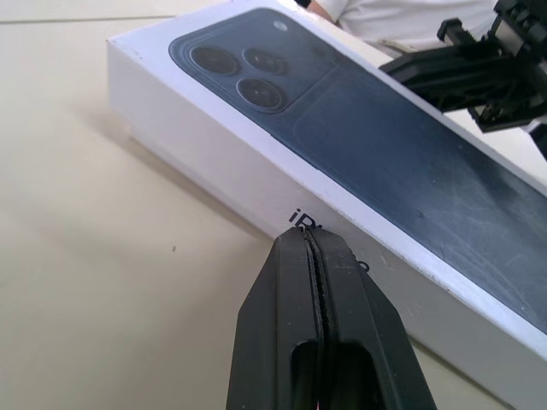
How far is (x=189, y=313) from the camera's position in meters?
0.090

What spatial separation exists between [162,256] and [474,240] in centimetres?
9.8

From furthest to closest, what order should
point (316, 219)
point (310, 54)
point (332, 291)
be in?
point (310, 54), point (316, 219), point (332, 291)

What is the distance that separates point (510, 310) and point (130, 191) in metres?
0.121

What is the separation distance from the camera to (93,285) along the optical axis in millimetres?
88

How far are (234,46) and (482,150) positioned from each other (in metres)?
0.123

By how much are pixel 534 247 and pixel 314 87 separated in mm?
97

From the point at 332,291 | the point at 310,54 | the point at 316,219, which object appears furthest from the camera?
the point at 310,54

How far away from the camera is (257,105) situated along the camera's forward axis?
0.343 feet

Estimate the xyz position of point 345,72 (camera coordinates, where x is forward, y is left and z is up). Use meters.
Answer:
(0.144, -0.031, 0.058)

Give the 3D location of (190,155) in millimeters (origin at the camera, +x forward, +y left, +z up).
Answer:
(106, 26, 16)

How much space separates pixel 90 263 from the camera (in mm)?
91

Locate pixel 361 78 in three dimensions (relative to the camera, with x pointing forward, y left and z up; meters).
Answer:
(0.146, -0.038, 0.056)

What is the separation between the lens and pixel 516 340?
0.090 m

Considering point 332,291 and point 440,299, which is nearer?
point 332,291

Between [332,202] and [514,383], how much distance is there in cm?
8.1

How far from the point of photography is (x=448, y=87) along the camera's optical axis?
0.155 metres

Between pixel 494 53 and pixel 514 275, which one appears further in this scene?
pixel 494 53

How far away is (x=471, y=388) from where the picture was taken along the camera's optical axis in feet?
0.369

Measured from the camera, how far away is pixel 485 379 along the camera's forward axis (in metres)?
0.107

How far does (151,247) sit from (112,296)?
0.018 meters

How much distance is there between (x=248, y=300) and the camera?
0.224ft
